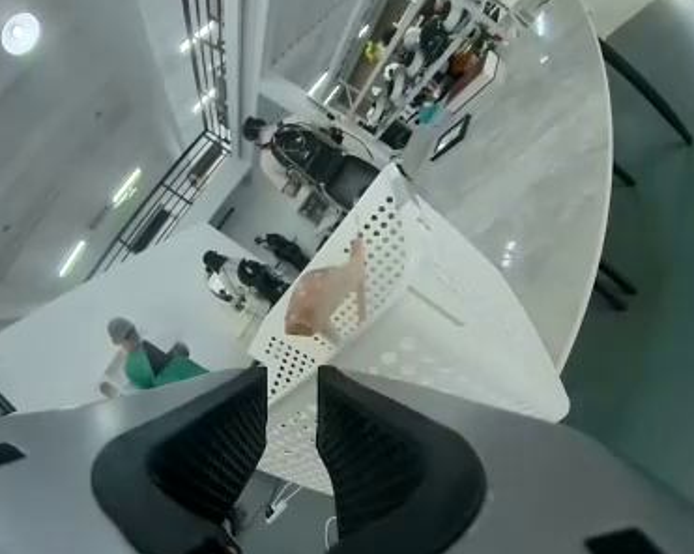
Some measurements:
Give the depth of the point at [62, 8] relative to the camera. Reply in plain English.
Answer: The point at [62, 8] lies at roughly 1.25 metres from the camera.
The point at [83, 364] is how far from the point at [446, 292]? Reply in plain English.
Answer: Straight-line distance, the point at [446, 292] to the point at [83, 364]: 3.99 metres.
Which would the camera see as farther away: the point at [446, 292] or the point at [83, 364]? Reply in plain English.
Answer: Measured from the camera, the farther of the point at [446, 292] and the point at [83, 364] is the point at [83, 364].
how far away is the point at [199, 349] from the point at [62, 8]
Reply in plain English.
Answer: Measured point to point, the point at [62, 8] and the point at [199, 349] are 4.60 metres apart.
